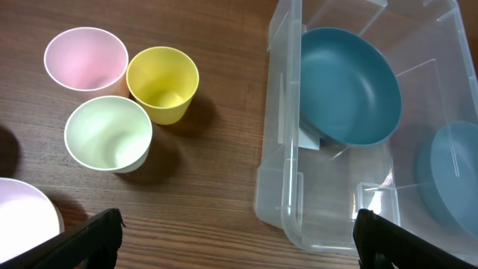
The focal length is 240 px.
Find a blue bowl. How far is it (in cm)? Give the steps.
Pixel: (351, 97)
Edges: (350, 144), (352, 33)
Span in the image = √((352 − 350)² + (144 − 33)²) = 111 px
Real span ≈ 18.0 cm
Depth = focal length × real span / span in the image = 240 × 18.0 / 111 = 38.9 cm
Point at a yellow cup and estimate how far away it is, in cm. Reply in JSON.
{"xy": [161, 73], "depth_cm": 31.2}
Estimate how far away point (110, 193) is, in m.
0.290
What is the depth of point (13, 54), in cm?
31.0
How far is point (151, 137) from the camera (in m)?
0.236
